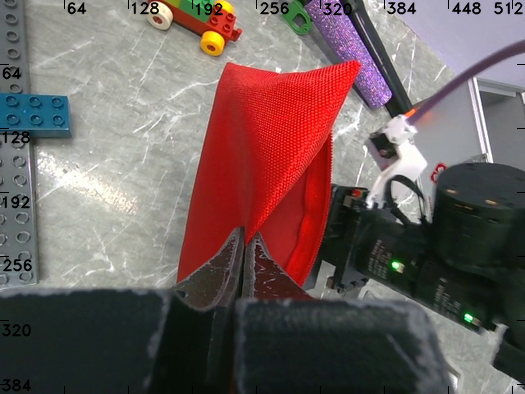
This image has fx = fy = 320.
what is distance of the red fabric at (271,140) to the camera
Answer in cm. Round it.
13 centimetres
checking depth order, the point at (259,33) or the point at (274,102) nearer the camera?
The point at (274,102)
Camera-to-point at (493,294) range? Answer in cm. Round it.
21 centimetres
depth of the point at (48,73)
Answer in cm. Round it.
31 centimetres
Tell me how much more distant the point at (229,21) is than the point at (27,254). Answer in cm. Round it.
12 centimetres
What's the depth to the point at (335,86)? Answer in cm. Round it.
12 centimetres
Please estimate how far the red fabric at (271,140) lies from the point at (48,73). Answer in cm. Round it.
29 centimetres
